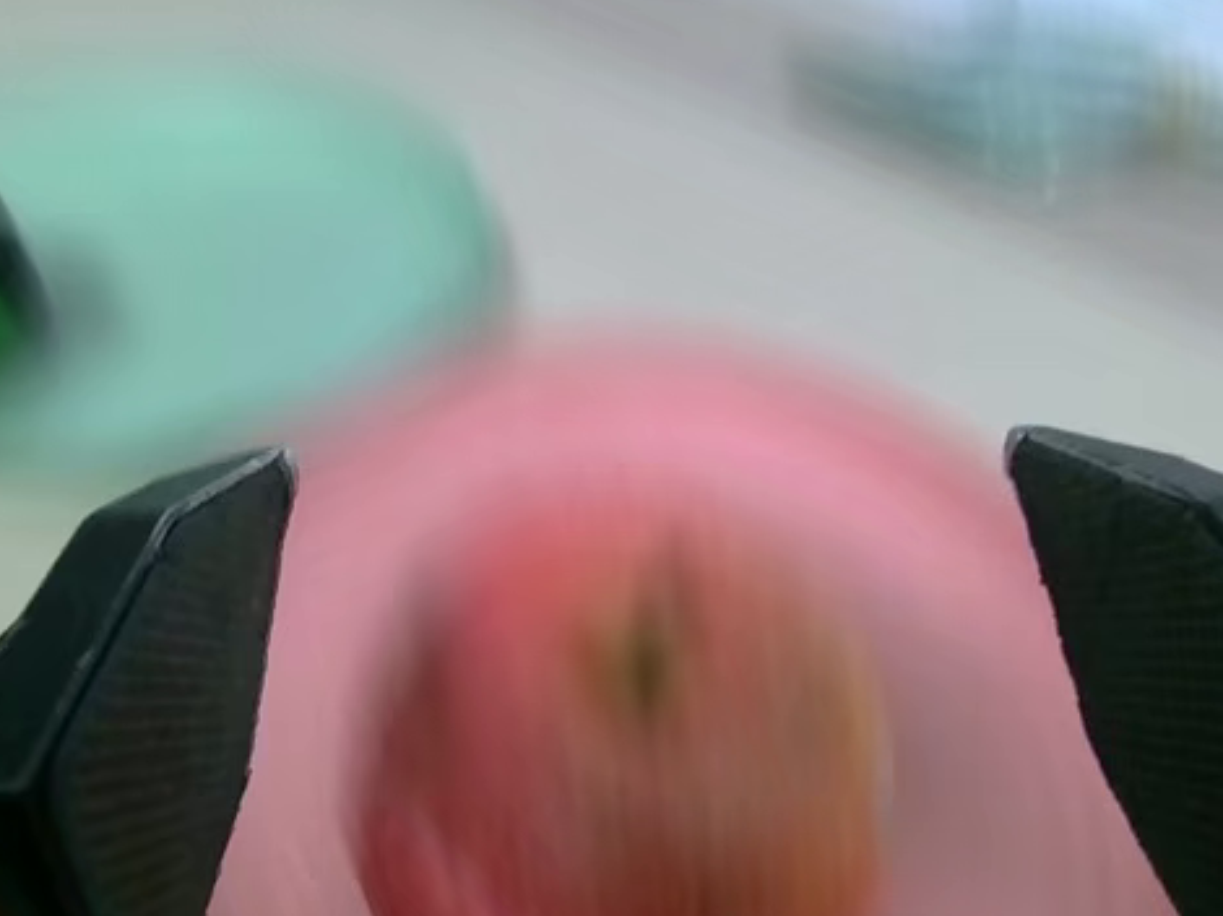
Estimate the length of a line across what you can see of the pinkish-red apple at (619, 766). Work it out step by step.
Real span ~ 8.9 cm
Edge pixels: (370, 766), (883, 766)
Span in pixels = 883 - 370 = 513 px
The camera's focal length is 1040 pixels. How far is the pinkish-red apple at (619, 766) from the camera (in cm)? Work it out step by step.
Depth = focal length * real span / span in pixels = 1040 * 8.9 / 513 = 18.0 cm
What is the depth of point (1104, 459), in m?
0.087
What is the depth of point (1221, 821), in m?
0.071
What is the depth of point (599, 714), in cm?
18.7
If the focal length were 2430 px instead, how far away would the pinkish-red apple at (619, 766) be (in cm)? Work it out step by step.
Depth = focal length * real span / span in pixels = 2430 * 8.9 / 513 = 42.2 cm
